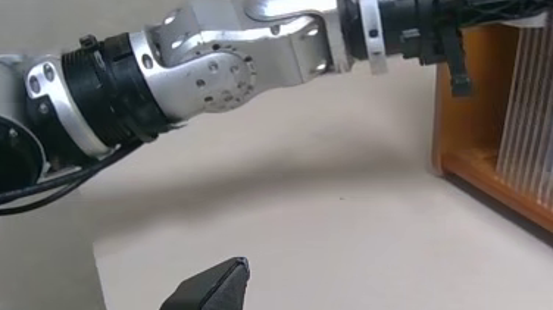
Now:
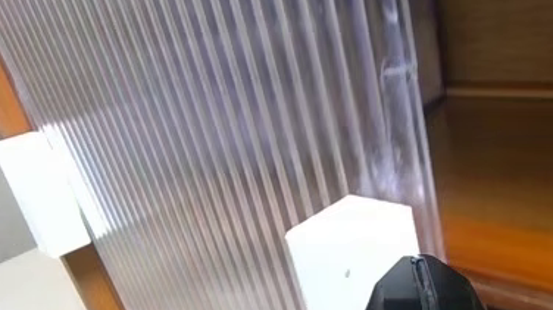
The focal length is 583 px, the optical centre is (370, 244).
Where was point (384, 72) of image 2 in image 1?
out of view
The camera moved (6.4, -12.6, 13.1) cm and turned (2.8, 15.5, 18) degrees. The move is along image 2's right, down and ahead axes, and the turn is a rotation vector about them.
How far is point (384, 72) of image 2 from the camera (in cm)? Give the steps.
In image 1: out of view, so can't triangulate
Depth by eye ~ 10.5 cm
